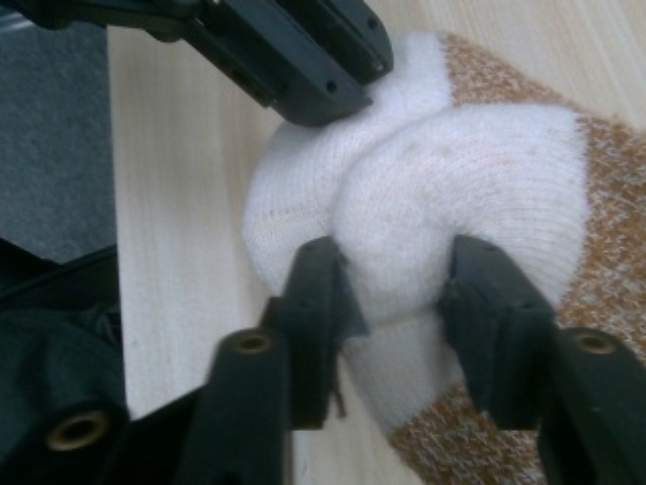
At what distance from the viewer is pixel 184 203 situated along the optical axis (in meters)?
0.17

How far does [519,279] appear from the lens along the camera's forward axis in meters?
0.08

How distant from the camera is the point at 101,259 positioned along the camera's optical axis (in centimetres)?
36.4

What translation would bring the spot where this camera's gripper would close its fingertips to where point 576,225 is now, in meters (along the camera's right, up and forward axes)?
(0.054, 0.011, 0.007)

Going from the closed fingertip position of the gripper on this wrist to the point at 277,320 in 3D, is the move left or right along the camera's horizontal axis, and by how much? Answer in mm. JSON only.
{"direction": "left", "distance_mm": 24}

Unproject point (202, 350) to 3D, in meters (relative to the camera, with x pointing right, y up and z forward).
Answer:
(-0.042, -0.038, 0.158)

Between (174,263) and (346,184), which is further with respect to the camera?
(174,263)

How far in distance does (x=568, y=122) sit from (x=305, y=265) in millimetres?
86

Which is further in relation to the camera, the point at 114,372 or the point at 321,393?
the point at 114,372

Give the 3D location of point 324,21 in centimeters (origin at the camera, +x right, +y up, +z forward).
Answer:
(0.0, 5.6, 11.2)

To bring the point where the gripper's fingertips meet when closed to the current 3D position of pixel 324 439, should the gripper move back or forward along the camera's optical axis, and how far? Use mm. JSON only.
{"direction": "forward", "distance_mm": 32}

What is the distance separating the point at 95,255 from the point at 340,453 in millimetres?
303

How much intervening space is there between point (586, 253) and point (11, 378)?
289mm

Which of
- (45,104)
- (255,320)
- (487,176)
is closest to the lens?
(487,176)

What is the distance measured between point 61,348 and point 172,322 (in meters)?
0.15

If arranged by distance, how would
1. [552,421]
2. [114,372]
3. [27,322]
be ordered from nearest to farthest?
[552,421]
[114,372]
[27,322]

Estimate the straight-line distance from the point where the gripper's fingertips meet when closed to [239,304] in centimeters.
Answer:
6.9

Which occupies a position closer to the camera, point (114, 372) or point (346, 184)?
point (346, 184)

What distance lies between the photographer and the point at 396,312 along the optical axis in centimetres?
9.3

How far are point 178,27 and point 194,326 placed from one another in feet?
0.33

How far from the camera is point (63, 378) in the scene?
0.841ft

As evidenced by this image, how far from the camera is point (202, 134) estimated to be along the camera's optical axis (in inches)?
7.02

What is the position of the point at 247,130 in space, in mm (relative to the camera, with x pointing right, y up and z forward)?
(-29, 44, 175)

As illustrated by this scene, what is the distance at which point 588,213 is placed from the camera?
12.3 cm

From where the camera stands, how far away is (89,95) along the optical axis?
986mm

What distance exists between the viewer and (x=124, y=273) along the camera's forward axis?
17.1 centimetres

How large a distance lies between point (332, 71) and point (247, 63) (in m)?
0.02
